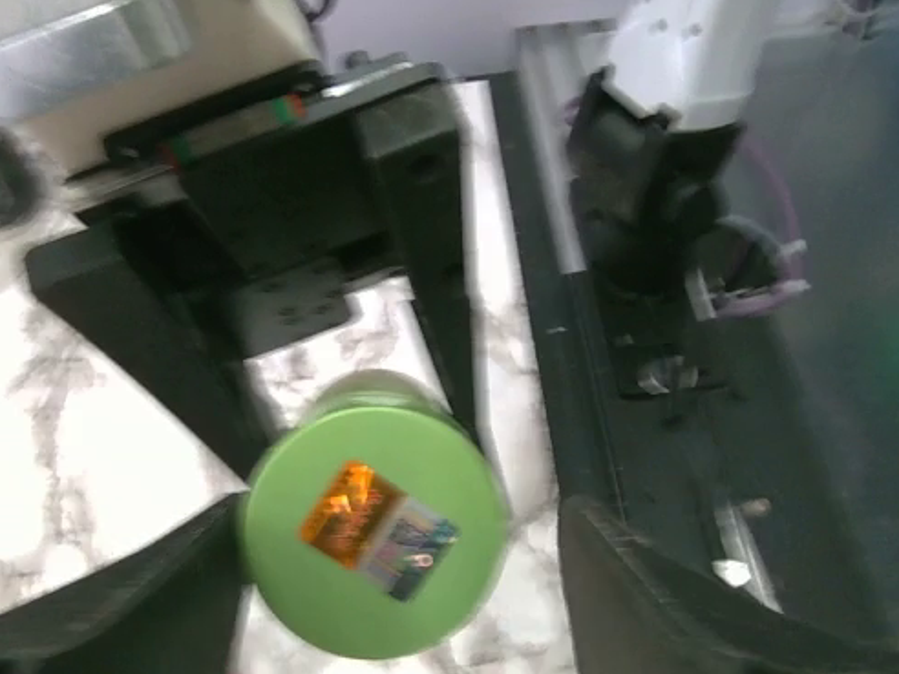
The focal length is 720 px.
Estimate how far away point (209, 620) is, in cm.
11.8
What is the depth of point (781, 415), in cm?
44.0
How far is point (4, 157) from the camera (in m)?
0.536
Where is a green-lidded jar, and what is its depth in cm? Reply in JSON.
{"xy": [373, 517], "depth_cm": 13.4}
